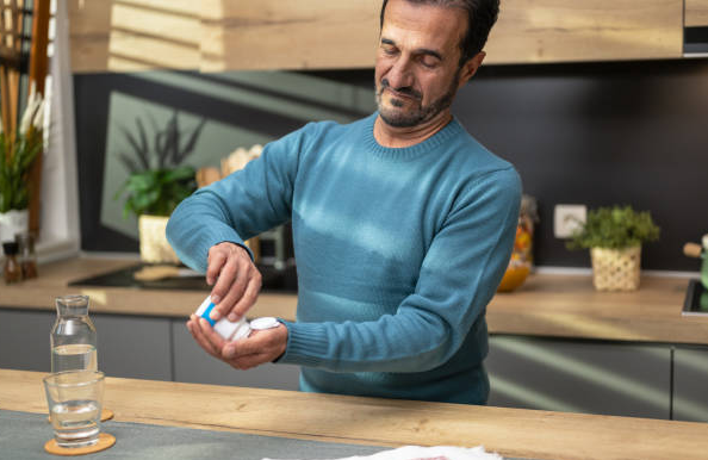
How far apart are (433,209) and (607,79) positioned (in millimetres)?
1522

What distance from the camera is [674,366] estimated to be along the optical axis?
2155mm

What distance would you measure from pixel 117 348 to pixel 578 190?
63.5 inches

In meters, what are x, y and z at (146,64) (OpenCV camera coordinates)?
(-0.75, -0.59, 2.95)

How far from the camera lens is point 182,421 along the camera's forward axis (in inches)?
51.3

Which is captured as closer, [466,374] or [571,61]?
[466,374]

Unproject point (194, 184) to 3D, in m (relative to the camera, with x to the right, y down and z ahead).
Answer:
(-0.61, -0.18, 3.14)

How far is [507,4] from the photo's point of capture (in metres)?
2.42

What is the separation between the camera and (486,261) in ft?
4.52

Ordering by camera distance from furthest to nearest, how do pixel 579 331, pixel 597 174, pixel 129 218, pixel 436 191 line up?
pixel 129 218 → pixel 597 174 → pixel 579 331 → pixel 436 191

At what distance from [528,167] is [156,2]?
148cm

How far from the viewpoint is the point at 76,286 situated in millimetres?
2658

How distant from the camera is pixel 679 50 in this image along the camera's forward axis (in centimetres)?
232

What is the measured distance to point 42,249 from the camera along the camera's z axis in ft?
10.3

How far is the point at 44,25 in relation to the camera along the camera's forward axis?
10.3 ft

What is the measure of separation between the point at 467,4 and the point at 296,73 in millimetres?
1698

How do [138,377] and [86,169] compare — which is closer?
[138,377]

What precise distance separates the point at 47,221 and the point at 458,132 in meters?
2.32

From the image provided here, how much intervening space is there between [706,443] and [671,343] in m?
1.02

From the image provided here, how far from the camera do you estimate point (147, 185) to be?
3.01 m

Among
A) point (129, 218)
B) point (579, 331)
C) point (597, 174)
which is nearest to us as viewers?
point (579, 331)

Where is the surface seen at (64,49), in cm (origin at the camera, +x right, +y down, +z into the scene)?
(-115, -72, 325)

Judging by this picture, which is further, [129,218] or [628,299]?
[129,218]
